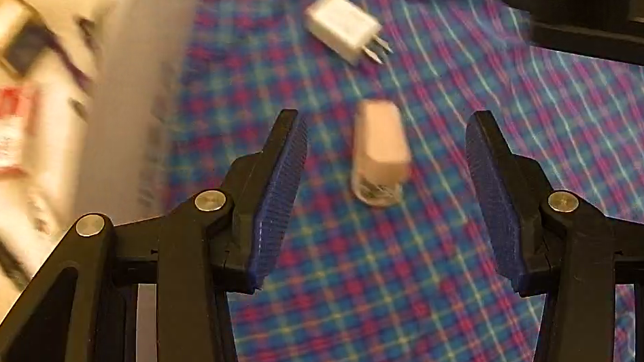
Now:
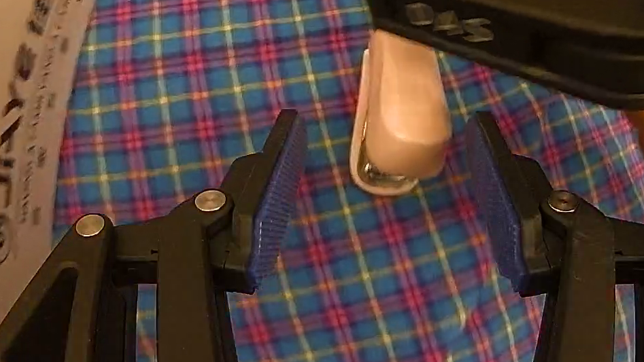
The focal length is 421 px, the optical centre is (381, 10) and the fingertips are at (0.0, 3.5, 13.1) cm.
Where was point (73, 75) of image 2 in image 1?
[162, 175]
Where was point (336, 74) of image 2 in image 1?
[339, 134]
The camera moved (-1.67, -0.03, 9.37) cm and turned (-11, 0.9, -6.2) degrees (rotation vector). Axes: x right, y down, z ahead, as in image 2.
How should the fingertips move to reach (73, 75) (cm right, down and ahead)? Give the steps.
In image 1: (162, 175)
Lens distortion: too large to triangulate
Depth ≈ 12.8 cm
Right of the camera ≈ -11.8 cm
Down from the camera ≈ 2.5 cm
Offset = (right, down, depth) − fingertips = (-11.8, 2.5, 12.8) − (0.0, 3.5, 13.1) = (-11.8, -1.0, -0.3) cm
If I closed now, would that point be between the fingertips? no
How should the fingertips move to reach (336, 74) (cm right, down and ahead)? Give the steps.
In image 1: (339, 134)
Lens distortion: too large to triangulate
Depth ≈ 16.3 cm
Right of the camera = (x − centre x) × depth / focal length = (336 − 381) × 16.3 / 421 = -1.7 cm
Down from the camera = (y − centre y) × depth / focal length = (74 − 10) × 16.3 / 421 = 2.5 cm
Offset = (right, down, depth) − fingertips = (-1.7, 2.5, 16.3) − (0.0, 3.5, 13.1) = (-1.7, -1.0, 3.2) cm
If I closed now, would that point be between the fingertips? no
